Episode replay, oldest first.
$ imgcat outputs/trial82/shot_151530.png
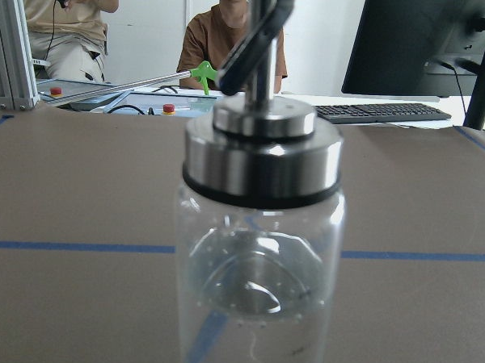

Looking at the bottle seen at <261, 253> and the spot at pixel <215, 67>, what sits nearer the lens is the bottle seen at <261, 253>.
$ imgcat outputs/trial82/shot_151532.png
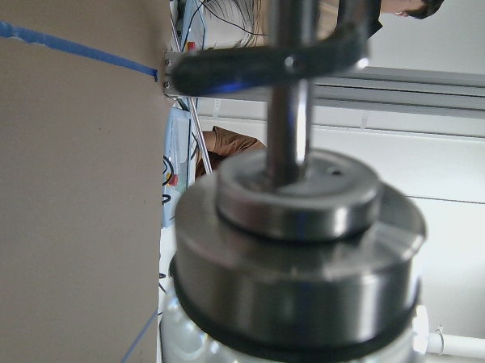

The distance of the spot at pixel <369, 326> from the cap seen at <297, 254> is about 4.3 cm.
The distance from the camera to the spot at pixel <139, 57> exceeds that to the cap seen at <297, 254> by 33.0 cm.
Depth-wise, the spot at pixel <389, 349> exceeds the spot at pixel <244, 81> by 7.2 cm.
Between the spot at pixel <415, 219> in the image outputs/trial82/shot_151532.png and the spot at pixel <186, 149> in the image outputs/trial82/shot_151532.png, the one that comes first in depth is the spot at pixel <415, 219> in the image outputs/trial82/shot_151532.png.
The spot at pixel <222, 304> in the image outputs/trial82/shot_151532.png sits 14.9 cm from the camera.
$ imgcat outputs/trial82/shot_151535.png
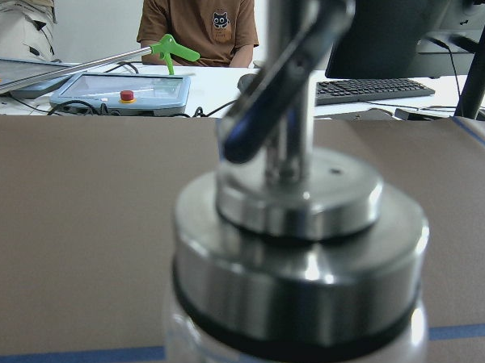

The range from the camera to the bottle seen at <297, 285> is 14.6 cm.
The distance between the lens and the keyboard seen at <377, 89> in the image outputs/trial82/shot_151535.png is 105.7 cm.
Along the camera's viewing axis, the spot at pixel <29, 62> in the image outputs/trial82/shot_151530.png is 62.0 cm out.
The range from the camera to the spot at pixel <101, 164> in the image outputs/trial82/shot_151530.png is 48.2 cm.
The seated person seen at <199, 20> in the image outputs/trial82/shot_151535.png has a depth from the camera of 153.8 cm.
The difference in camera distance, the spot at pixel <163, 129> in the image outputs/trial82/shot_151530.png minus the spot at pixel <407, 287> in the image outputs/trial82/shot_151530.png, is 31.2 cm.
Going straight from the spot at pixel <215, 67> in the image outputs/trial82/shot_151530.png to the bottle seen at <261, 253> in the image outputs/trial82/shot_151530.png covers 169.8 cm.
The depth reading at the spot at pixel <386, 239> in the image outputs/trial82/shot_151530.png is 36.8 cm.
